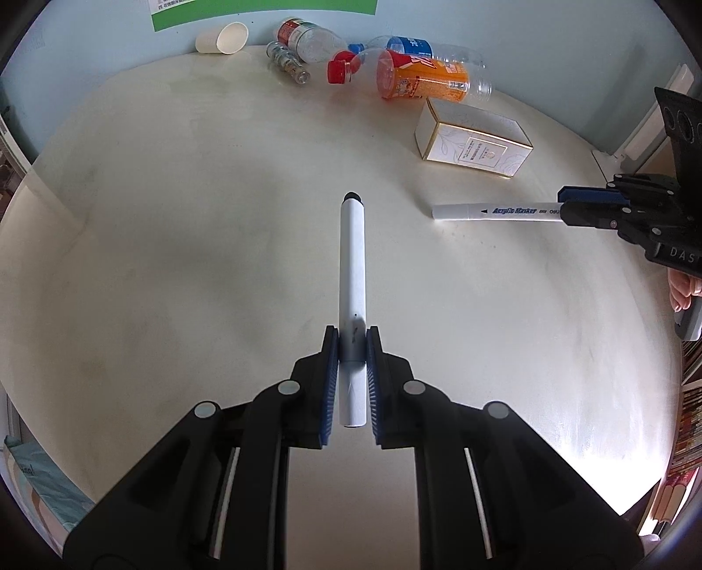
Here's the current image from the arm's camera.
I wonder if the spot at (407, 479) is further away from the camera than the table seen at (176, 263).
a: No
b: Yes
a: No

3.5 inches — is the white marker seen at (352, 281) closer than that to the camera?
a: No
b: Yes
a: No

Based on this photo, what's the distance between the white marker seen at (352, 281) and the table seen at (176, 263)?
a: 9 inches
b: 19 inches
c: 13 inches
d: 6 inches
d: 6 inches

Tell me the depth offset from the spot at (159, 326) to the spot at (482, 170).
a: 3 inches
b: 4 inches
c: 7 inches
b: 4 inches

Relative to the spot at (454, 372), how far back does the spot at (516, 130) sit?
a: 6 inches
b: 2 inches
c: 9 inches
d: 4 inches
b: 2 inches

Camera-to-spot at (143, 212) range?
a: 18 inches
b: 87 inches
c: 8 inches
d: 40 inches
c: 8 inches

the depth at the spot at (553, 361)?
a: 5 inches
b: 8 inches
b: 8 inches

